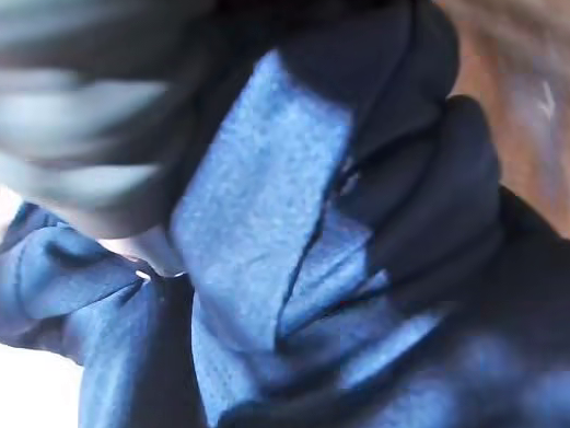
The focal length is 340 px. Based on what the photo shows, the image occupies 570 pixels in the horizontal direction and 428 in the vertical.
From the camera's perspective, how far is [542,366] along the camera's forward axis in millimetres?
66

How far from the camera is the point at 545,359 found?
67mm

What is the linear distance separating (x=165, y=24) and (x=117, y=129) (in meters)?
0.017

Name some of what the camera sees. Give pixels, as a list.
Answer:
- blue cloth [281,279]

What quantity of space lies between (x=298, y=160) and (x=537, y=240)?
63 millimetres

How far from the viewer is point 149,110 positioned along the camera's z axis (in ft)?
0.175

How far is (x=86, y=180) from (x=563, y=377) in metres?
0.092

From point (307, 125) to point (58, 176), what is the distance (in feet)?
0.145

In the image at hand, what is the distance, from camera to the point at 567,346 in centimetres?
6.7

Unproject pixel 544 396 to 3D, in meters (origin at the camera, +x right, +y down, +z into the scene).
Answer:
(0.046, 0.033, 0.064)

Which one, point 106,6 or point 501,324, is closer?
point 106,6

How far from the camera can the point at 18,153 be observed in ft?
0.175

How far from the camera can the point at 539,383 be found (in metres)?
0.065

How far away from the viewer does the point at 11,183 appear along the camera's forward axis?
6.0cm

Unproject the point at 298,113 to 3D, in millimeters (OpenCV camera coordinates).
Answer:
(2, -17, 59)

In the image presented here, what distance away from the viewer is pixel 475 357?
2.68 inches

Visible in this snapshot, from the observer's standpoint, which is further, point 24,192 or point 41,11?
point 24,192
